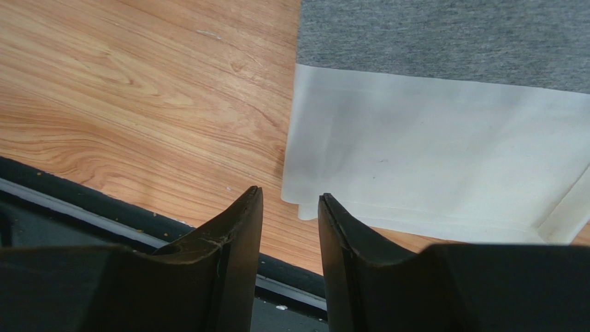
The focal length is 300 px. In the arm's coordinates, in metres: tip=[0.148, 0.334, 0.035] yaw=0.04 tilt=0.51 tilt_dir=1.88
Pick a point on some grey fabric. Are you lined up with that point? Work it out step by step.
Grey fabric: at (507, 42)
Going straight down, the gripper lands at: (295, 181)
Gap right in the picture: about 0.093 m
Gap up in the picture: about 0.072 m
Picture right, in the arm's axes = (cos(yaw), sin(yaw)) = (cos(0.04), sin(0.04)) = (0.999, 0.040)
Picture up, in the arm's axes = (-sin(yaw), cos(yaw)) = (-0.040, 0.999)
Move = gap right * picture right + gap up * picture up = 0.093 * (0.999, 0.040) + 0.072 * (-0.040, 0.999) = (0.090, 0.076) m
Goal = tip + move = (0.148, 0.334) + (0.090, 0.076) = (0.238, 0.410) m
Distance to move = sqrt(0.090^2 + 0.076^2) = 0.118 m
Lined up (within 0.02 m)? 0.118 >= 0.02, so no
